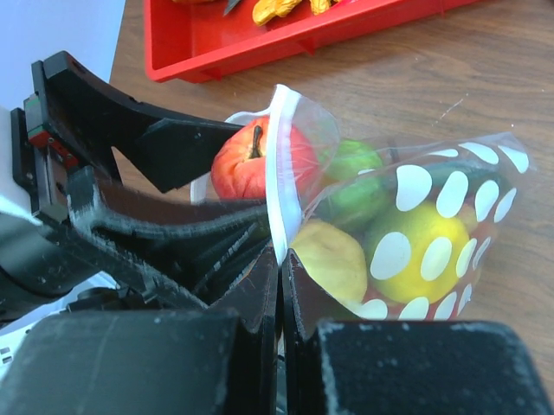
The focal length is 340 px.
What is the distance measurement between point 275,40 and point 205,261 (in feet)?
0.948

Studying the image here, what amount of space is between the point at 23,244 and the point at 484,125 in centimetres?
37.7

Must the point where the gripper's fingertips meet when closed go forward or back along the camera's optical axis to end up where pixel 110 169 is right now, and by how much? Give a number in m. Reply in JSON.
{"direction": "forward", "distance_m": 0.022}

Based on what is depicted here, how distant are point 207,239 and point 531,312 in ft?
1.074

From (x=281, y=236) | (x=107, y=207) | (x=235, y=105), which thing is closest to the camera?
(x=107, y=207)

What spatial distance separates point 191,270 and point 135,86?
53.9 cm

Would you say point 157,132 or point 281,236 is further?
point 157,132

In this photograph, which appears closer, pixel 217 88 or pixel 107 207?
pixel 107 207

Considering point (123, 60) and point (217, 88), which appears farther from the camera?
point (123, 60)

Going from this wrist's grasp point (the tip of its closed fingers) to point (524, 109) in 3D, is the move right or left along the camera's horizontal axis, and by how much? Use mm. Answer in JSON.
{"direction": "right", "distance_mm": 228}

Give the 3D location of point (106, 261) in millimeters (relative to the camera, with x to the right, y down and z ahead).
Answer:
(-64, 18, 122)

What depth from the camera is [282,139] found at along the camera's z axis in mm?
158

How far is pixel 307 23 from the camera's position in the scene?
1.124 feet

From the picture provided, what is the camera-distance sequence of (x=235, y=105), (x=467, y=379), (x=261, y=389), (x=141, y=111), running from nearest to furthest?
1. (x=467, y=379)
2. (x=261, y=389)
3. (x=141, y=111)
4. (x=235, y=105)

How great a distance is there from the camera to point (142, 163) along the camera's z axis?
0.693ft

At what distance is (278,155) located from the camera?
6.04 inches

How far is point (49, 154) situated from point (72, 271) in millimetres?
55

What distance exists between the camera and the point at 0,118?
13.4 centimetres

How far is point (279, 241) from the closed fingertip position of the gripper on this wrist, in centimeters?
1.4

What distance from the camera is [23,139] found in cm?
13.4

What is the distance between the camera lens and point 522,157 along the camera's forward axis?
1.039 feet

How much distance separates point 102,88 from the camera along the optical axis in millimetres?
174

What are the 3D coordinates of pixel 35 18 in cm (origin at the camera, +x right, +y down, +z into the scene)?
(-38.6, -30.3, 52.5)

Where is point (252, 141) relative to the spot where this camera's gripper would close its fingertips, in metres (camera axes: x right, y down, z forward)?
(-0.017, -0.059, 0.046)

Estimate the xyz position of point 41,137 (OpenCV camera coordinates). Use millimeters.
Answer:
(-97, -30, 135)

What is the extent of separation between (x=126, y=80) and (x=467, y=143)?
0.559 meters

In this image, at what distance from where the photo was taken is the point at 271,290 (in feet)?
0.312
